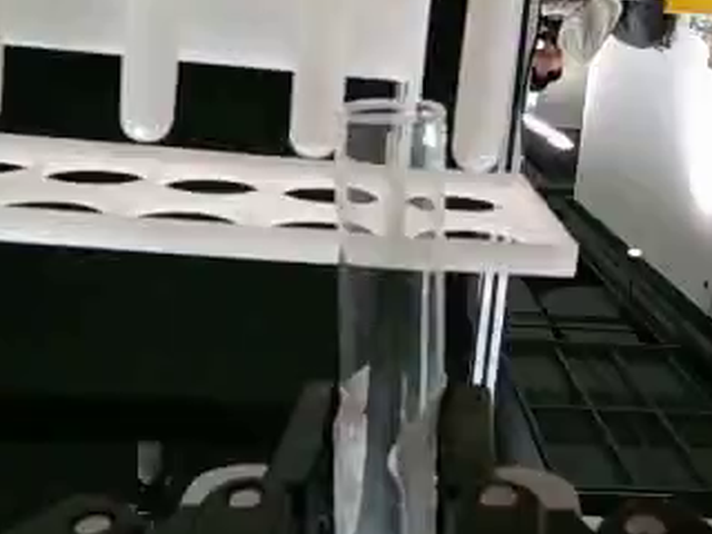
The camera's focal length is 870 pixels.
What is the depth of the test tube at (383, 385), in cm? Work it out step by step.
Actual span ~ 1.6 cm
Endpoints: (341, 385), (444, 386)
Apparent span = sqrt((444 - 341)**2 + (386 - 385)**2) = 103 px
Depth = focal length * actual span / apparent span = 870 * 1.6 / 103 = 13.5 cm
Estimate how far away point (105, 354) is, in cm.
140.7
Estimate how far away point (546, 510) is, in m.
0.109
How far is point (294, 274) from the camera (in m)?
1.428
